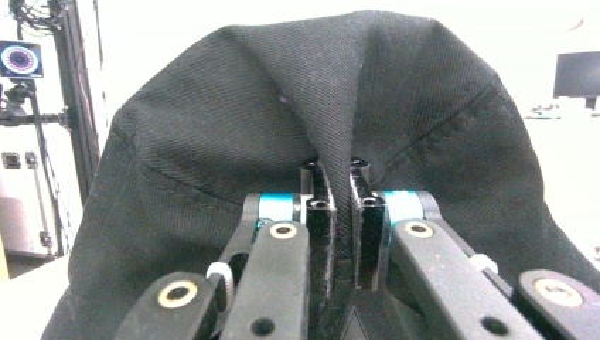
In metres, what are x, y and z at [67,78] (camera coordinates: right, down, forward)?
(-0.996, -0.389, 1.307)

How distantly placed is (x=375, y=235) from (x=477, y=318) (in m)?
0.036

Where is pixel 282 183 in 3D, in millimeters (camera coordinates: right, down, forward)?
(-7, 6, 127)

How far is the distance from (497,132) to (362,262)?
0.090 meters

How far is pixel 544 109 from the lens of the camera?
2343 millimetres

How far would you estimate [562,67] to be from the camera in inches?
96.19

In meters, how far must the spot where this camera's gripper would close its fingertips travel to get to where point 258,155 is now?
0.028

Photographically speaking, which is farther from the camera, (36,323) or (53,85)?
(53,85)

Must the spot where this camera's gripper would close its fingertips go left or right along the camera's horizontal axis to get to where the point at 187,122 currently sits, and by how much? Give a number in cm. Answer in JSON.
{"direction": "left", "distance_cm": 5.0}

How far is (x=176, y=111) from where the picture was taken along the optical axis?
0.115m

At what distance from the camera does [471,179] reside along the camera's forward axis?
142 mm

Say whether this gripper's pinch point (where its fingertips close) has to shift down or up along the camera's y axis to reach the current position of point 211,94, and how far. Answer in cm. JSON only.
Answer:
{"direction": "up", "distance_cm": 3.4}

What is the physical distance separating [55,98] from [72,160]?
27.9cm

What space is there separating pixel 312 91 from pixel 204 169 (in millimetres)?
51

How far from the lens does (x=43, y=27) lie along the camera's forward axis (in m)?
1.222

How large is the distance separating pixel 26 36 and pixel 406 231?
65.04 inches

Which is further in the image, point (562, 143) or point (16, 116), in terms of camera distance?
point (562, 143)

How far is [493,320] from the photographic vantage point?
4.9cm

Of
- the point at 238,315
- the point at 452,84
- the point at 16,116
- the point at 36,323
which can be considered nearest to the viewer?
the point at 238,315

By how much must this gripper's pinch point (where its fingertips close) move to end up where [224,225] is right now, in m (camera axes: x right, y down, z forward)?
(-0.038, 0.015, 0.008)

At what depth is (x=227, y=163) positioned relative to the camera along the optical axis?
0.115m

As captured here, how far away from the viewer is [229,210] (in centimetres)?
12.3

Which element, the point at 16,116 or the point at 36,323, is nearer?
the point at 36,323

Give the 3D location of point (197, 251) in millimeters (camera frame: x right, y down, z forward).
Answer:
(-40, 32, 122)

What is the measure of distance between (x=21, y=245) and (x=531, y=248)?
8.962 ft

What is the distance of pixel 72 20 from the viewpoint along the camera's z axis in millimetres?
1269

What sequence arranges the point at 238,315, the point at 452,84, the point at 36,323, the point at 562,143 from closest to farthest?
1. the point at 238,315
2. the point at 452,84
3. the point at 36,323
4. the point at 562,143
